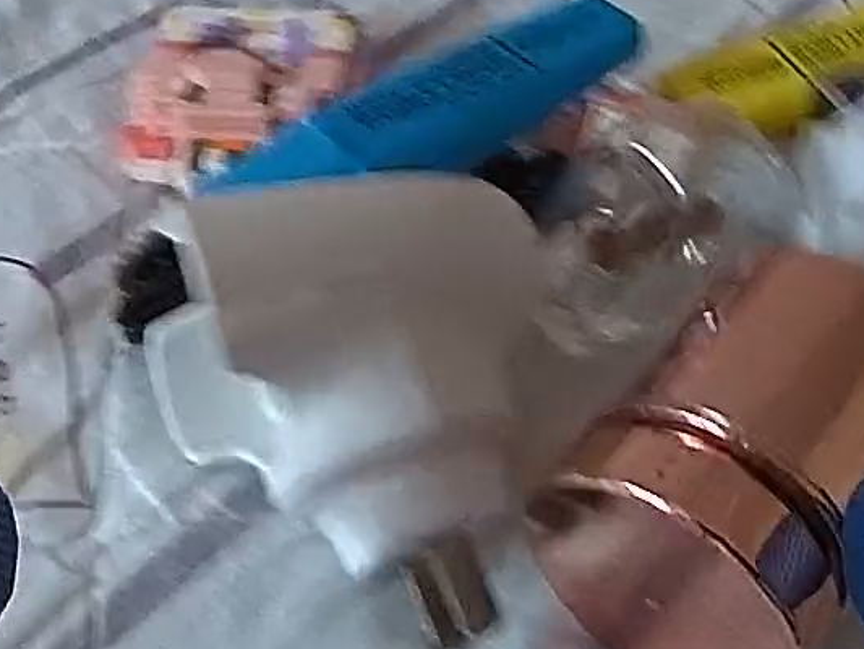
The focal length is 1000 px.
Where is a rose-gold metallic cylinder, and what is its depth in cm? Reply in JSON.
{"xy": [746, 500], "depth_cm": 11.7}
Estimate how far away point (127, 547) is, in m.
0.15
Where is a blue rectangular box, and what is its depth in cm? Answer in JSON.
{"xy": [446, 103], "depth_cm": 18.7}
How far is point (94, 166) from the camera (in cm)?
21.2
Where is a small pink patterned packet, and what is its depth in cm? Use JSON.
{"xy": [235, 78], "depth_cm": 20.8}
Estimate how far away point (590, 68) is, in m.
0.21
